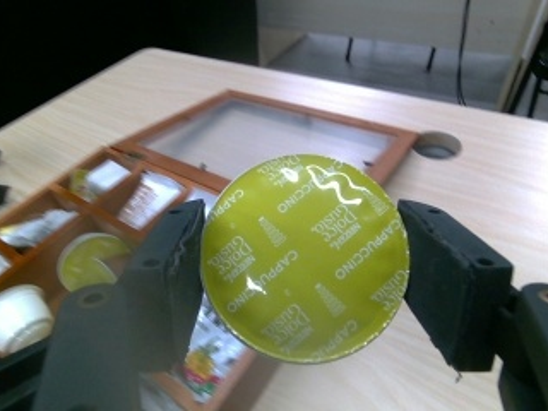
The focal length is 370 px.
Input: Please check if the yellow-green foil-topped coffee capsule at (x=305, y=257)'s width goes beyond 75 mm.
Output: no
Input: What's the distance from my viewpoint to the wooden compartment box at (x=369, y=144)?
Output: roughly 387 mm
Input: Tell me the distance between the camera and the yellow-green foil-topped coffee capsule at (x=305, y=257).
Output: roughly 84 mm
